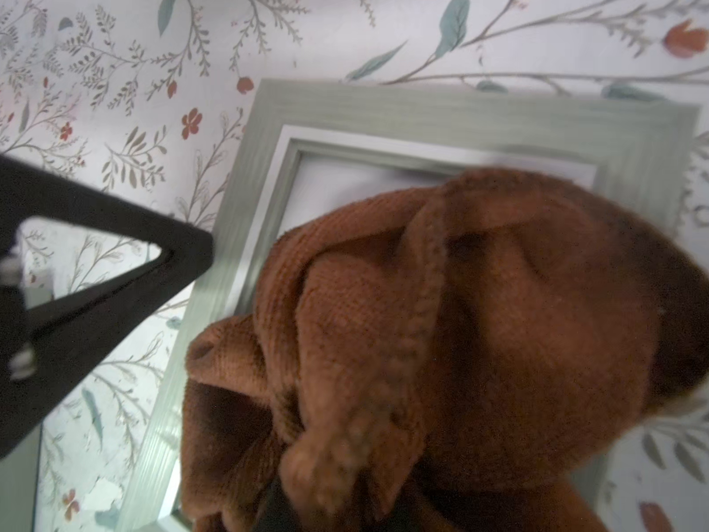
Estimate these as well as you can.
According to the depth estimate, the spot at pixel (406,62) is thirteen centimetres from the camera.
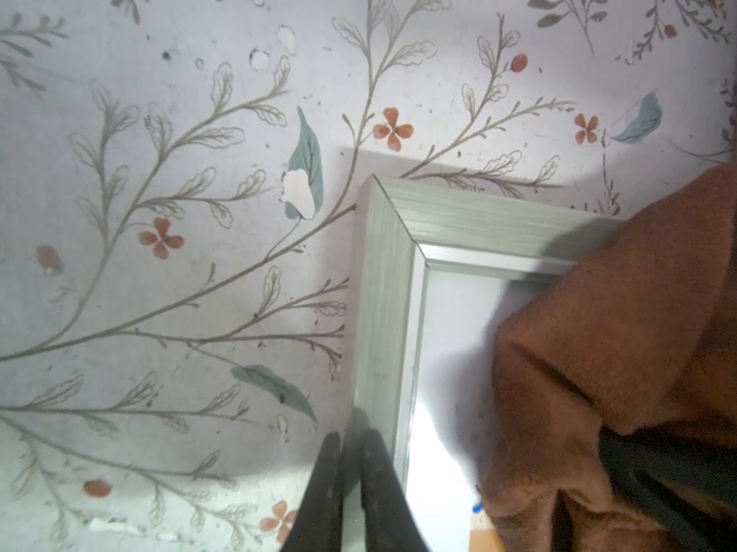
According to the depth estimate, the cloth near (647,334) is ten centimetres from the camera.
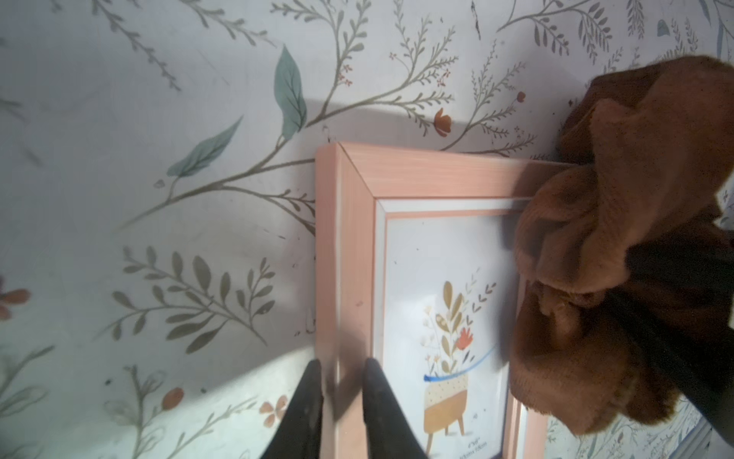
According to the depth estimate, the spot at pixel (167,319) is nine centimetres from the camera.
